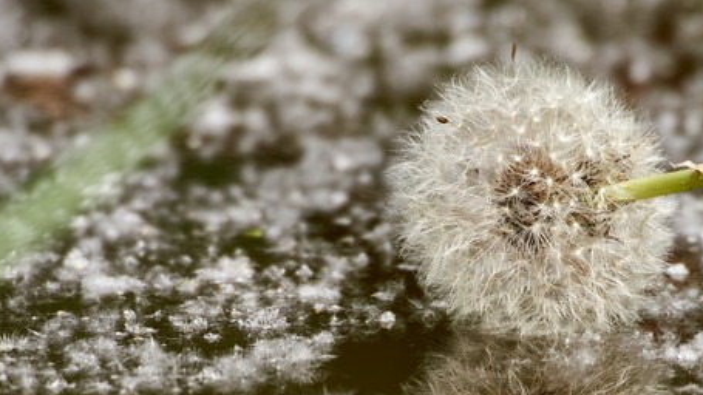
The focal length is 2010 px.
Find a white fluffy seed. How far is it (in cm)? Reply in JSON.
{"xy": [530, 202], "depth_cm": 29.8}
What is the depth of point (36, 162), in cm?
34.8
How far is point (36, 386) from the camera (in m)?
0.289
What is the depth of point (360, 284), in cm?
31.6
